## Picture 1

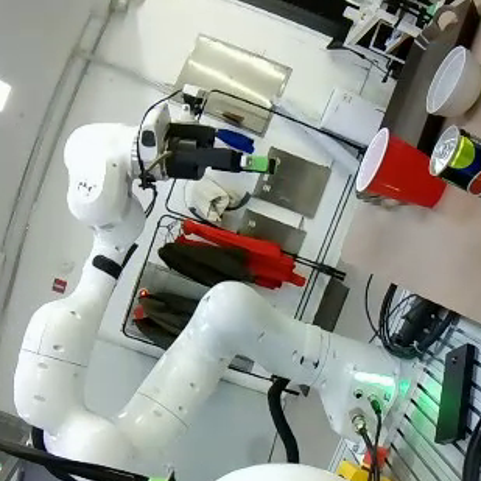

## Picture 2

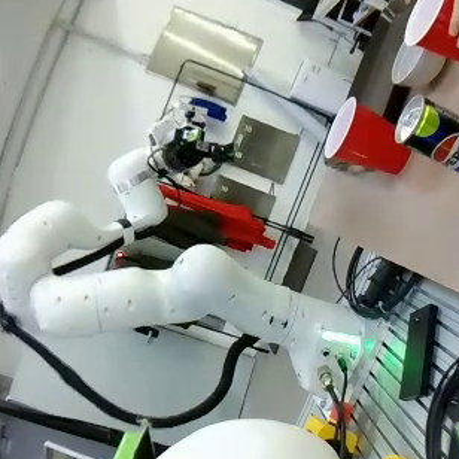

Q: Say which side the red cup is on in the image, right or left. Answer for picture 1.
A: right
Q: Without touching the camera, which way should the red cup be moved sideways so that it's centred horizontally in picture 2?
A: left
